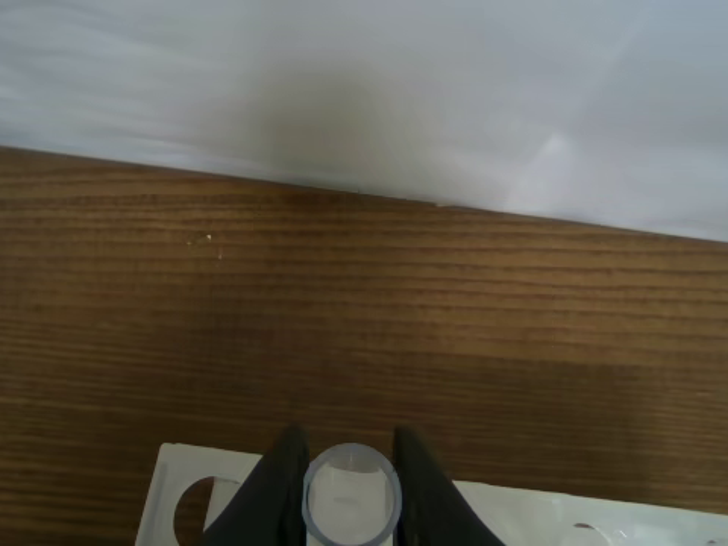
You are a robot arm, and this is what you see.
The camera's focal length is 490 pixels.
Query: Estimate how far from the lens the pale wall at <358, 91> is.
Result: 206mm
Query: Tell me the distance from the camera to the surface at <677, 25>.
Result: 172mm
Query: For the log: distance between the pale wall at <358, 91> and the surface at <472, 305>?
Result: 115mm
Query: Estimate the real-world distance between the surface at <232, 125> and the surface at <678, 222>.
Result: 241mm
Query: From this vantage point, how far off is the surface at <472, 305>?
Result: 245mm
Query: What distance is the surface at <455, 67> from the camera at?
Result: 192mm
